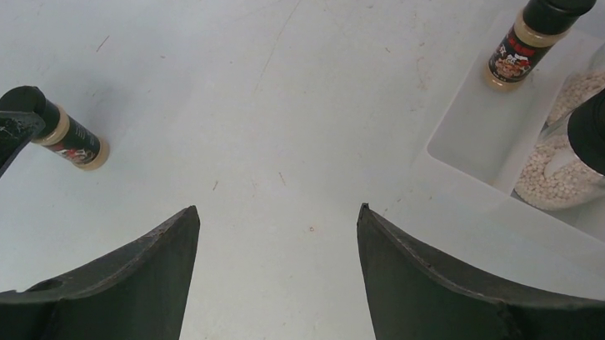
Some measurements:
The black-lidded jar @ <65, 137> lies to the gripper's left.
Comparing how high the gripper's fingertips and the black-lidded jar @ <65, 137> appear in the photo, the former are lower.
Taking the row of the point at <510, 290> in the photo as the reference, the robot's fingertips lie above it.
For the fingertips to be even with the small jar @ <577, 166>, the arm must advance 80 millimetres.
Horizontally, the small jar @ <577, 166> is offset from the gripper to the right.
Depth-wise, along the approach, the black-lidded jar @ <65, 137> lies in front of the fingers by 149 millimetres.
